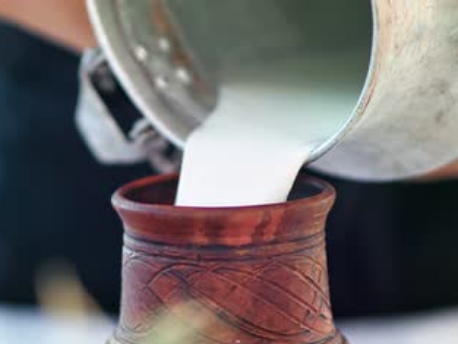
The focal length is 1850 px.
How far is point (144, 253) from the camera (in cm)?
88.6
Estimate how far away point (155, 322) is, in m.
0.883
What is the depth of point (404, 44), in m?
0.860
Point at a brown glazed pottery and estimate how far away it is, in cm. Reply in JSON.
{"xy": [227, 325], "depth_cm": 86.3}
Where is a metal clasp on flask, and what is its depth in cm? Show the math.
Pixel: (117, 122)
Endpoints: (81, 60), (158, 172)
Size in the image = sqrt((158 - 81)^2 + (172 - 60)^2) = 136 px
Real size ≈ 7.6 cm
Distance from the camera = focal length * real size / size in the image = 1850 * 7.6 / 136 = 103.4 cm
